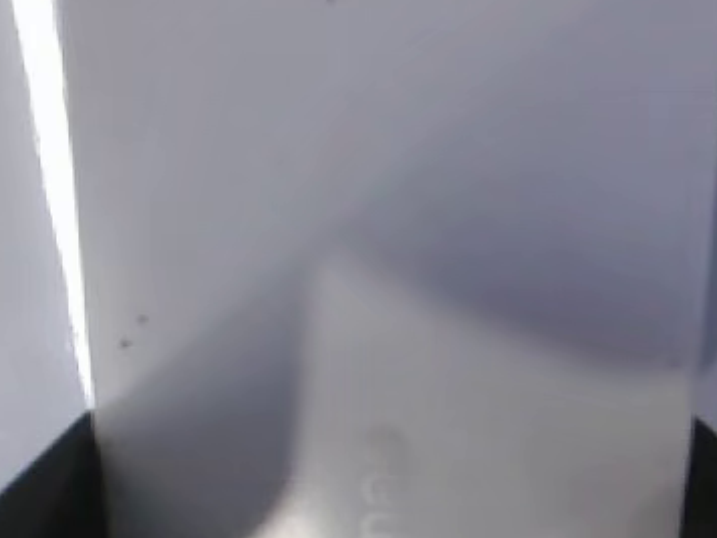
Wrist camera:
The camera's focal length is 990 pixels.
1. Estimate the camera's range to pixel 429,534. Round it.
Approx. 10 cm
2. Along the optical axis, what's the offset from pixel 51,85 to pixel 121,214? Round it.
Approx. -8 cm
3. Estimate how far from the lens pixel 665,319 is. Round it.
Approx. 9 cm
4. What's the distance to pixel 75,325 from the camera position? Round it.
Approx. 20 cm
